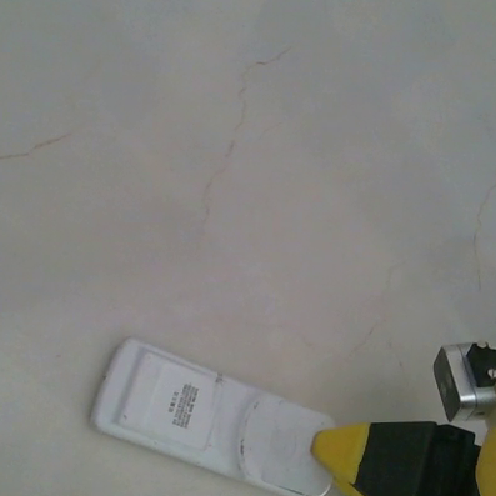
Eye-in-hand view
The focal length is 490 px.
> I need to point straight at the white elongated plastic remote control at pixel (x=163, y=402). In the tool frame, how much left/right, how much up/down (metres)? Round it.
0.04 m to the left, then 0.12 m down
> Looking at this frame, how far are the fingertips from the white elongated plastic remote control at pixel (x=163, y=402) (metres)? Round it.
approx. 0.20 m
